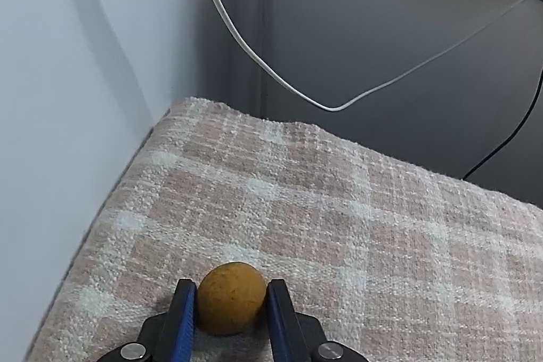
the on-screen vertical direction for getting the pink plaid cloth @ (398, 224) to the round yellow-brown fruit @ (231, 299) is down
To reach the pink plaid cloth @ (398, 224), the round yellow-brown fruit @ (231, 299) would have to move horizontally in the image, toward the right.
